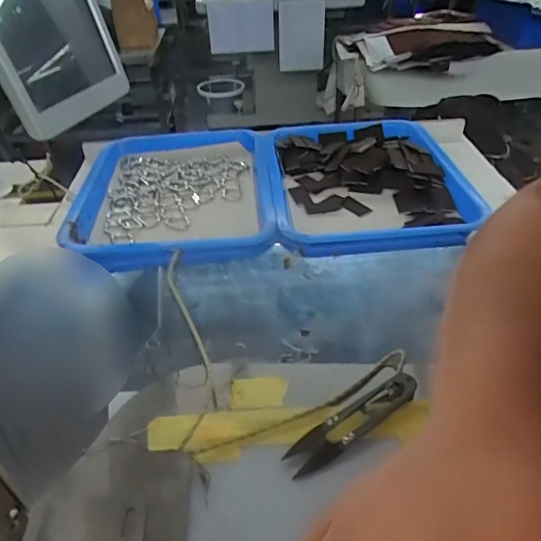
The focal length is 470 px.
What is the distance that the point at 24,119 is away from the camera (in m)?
0.43

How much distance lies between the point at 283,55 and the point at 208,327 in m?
2.14

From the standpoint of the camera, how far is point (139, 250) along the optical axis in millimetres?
466

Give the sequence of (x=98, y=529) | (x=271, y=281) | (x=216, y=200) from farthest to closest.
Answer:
(x=216, y=200), (x=271, y=281), (x=98, y=529)

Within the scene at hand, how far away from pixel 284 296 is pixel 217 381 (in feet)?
0.34

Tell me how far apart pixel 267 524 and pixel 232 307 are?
182mm

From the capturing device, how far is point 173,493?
0.28 meters

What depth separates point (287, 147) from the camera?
634 mm

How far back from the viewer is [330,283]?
0.42 metres

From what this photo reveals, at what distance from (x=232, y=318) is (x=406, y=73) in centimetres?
184.9

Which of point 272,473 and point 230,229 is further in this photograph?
point 230,229

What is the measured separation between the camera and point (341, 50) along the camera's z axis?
2.16 meters

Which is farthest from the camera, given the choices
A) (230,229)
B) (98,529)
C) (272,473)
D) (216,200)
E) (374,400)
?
(216,200)

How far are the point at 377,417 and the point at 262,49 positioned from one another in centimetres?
220.1

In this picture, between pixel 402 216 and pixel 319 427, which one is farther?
pixel 402 216

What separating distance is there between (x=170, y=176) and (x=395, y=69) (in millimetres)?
1588

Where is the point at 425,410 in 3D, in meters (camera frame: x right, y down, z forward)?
(0.104, 0.094, 0.315)

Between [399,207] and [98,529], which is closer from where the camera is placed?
[98,529]

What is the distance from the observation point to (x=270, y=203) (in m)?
0.53

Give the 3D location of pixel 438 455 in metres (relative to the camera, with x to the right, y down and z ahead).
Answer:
(0.076, 0.083, 0.211)

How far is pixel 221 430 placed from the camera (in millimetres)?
305

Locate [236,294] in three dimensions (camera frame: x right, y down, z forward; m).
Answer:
(-0.030, 0.021, 0.416)

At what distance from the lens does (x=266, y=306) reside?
1.323ft
